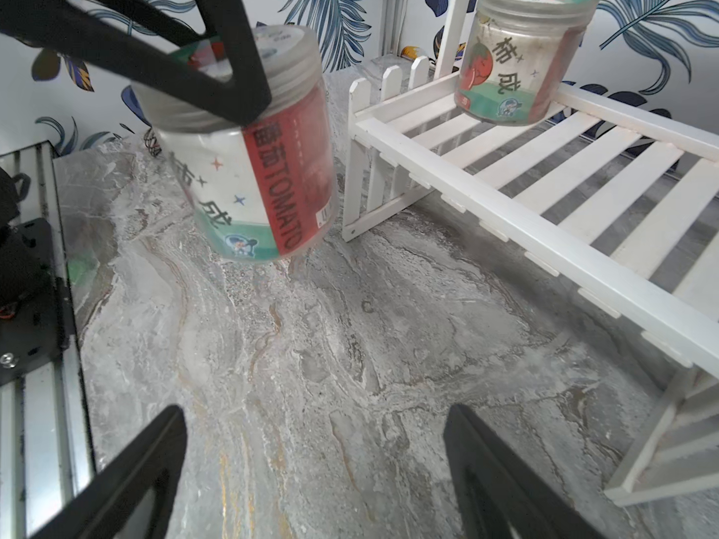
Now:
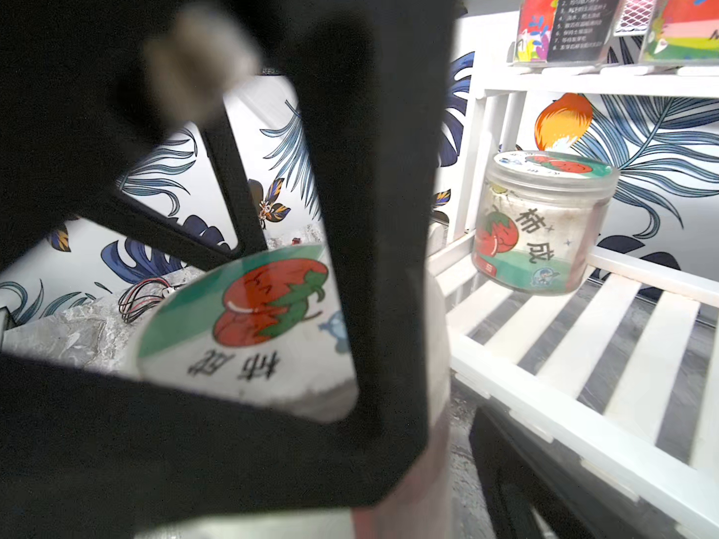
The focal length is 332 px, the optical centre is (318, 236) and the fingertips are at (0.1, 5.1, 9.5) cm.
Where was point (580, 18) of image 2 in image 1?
out of view
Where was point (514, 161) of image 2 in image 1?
out of view
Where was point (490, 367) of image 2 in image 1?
[436, 167]
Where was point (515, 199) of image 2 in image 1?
[494, 28]
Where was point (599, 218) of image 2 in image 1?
[570, 49]
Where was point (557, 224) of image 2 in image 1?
[526, 53]
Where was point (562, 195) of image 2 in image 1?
[536, 22]
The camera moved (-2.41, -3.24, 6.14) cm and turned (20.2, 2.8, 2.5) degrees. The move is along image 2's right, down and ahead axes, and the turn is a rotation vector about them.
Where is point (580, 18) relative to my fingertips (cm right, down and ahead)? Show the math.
Same point in image 1: out of view, so can't triangulate
Estimated depth ≈ 20.4 cm
Right of the camera ≈ 16.2 cm
Down from the camera ≈ -12.5 cm
Offset = (right, down, depth) - fingertips = (16.2, -12.5, 20.4) - (0.1, 5.1, 9.5) = (16.1, -17.6, 10.9) cm
Is that point where the fingertips would close? no
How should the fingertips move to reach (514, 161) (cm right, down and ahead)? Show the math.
Same point in image 1: out of view, so can't triangulate
Estimated depth ≈ 26.1 cm
Right of the camera ≈ 15.5 cm
Down from the camera ≈ -5.5 cm
Offset = (right, down, depth) - fingertips = (15.5, -5.5, 26.1) - (0.1, 5.1, 9.5) = (15.4, -10.6, 16.6) cm
Is that point where the fingertips would close? no
